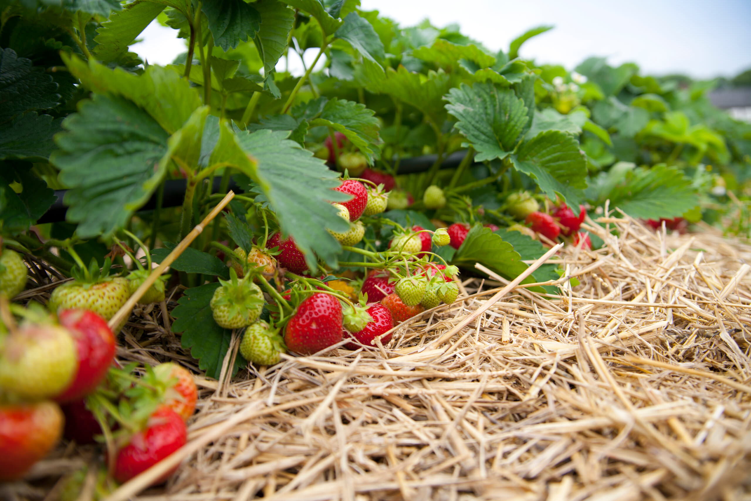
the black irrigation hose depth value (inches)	17.0
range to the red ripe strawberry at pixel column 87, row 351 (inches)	8.7
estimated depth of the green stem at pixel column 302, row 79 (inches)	17.0
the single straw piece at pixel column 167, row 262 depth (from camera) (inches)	11.7
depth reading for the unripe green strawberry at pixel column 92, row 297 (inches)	10.6
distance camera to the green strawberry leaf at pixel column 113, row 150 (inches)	10.3
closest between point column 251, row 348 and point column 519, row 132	point column 251, row 348
